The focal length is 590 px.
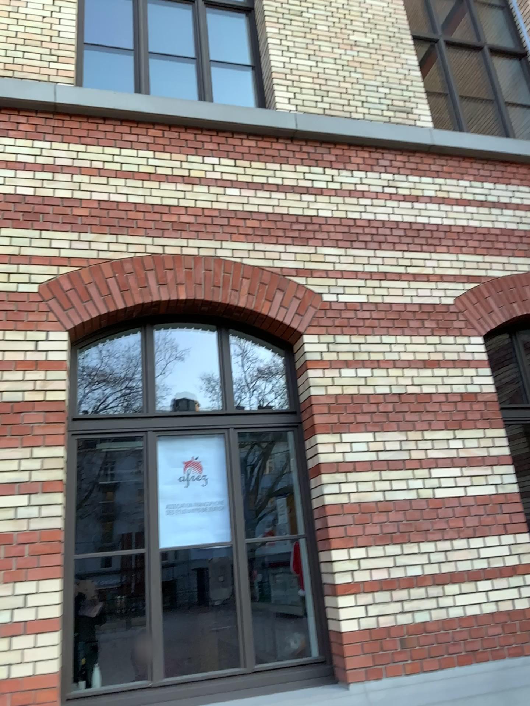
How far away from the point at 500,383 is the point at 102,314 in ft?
10.1

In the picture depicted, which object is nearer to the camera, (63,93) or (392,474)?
(392,474)

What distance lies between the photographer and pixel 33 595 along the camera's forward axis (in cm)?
336

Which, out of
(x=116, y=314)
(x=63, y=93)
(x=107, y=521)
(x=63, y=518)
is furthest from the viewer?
(x=63, y=93)

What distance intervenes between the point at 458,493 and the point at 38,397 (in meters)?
2.99

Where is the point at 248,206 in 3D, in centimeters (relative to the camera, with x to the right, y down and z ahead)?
(-12, -112, 473)

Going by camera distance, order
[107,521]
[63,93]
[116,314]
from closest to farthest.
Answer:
[107,521] < [116,314] < [63,93]

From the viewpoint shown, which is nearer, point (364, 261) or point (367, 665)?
point (367, 665)

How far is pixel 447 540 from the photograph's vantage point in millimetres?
4105

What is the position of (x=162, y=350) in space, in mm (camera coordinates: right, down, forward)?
(-753, 35, 4379)

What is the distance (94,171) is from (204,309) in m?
1.37

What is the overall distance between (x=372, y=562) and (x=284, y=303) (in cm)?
195

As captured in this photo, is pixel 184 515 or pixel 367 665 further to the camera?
pixel 184 515

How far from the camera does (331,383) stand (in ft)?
14.2

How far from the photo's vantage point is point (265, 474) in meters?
4.27

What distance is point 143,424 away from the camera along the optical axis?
4090mm

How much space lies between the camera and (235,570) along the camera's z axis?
3934 millimetres

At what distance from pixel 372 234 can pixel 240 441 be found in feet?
6.75

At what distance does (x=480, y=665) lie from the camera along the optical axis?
385 cm

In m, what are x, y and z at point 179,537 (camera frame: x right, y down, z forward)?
(-0.57, 1.31, 3.99)

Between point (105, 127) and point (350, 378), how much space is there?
2766 millimetres

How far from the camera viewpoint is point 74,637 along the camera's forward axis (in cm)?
343

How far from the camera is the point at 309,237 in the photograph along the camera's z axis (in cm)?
476
